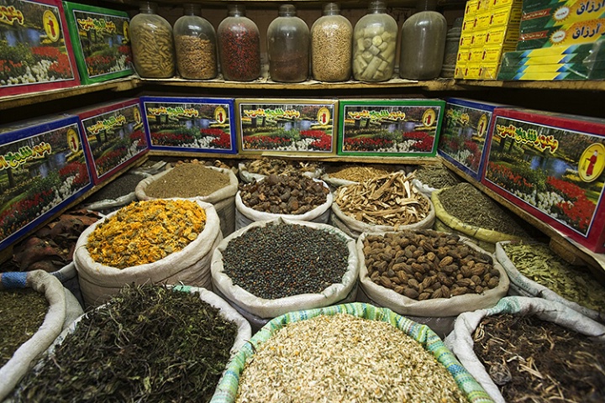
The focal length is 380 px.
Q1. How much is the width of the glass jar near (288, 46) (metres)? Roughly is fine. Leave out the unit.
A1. 0.2

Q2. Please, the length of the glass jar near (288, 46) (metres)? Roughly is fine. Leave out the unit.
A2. 0.3

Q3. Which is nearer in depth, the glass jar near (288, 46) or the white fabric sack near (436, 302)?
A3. white fabric sack

